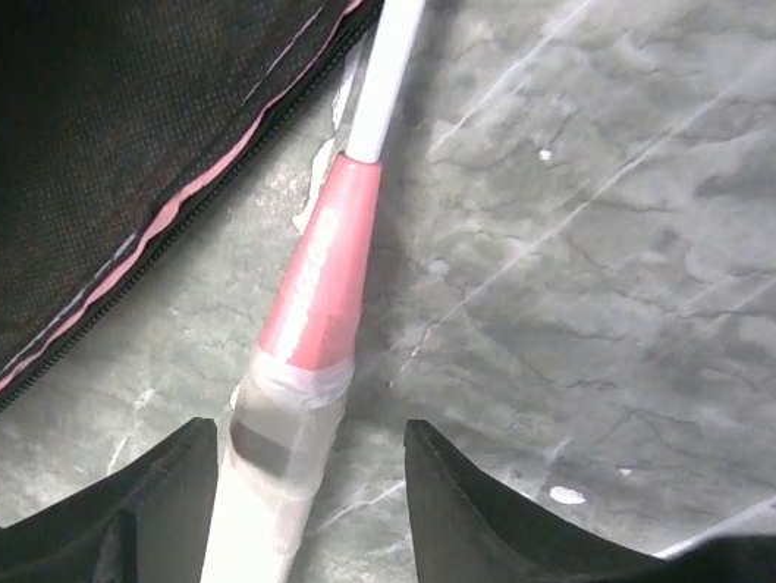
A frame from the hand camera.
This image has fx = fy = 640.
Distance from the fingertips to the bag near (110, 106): 0.085 meters.
